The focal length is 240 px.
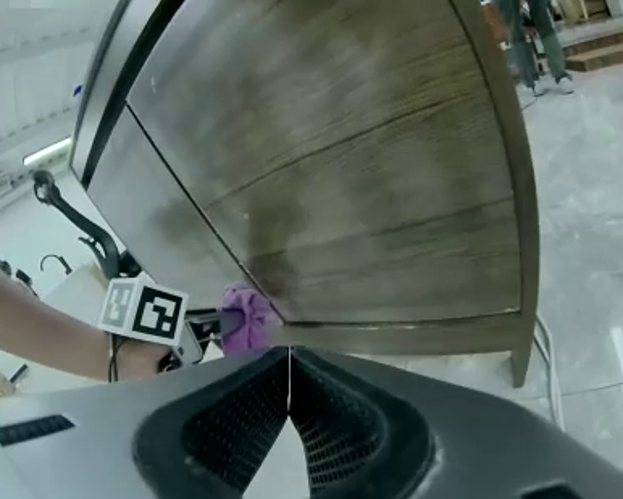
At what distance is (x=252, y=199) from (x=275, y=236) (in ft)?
0.185

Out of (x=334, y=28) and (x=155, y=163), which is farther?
(x=155, y=163)

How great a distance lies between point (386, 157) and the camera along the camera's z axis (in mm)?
196

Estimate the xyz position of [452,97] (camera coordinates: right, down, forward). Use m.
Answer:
(0.107, -0.108, 0.147)

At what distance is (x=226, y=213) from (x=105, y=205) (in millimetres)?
401

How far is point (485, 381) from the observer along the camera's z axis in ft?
1.277

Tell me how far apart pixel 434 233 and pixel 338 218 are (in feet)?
0.322

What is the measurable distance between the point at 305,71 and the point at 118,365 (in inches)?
13.68

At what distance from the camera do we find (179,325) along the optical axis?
9.96 inches

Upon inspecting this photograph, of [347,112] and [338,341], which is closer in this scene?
[347,112]

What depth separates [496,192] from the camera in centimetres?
17.9

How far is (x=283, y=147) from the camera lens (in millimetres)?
225

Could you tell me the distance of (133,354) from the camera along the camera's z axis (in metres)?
0.218

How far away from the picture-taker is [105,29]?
0.169 meters

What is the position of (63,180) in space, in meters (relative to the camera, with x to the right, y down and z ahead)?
(-4.720, -1.225, 3.146)

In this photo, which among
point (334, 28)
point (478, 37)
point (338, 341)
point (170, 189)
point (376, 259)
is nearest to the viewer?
point (478, 37)

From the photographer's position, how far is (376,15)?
0.126m

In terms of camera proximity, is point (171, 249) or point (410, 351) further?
point (171, 249)

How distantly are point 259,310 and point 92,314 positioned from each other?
174.2cm

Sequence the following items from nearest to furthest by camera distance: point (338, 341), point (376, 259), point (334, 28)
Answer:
point (334, 28)
point (376, 259)
point (338, 341)

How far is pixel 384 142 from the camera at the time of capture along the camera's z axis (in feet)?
0.619

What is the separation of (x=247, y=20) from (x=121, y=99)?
243 millimetres

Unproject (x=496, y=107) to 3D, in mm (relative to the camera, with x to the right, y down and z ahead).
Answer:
(139, -99, 139)
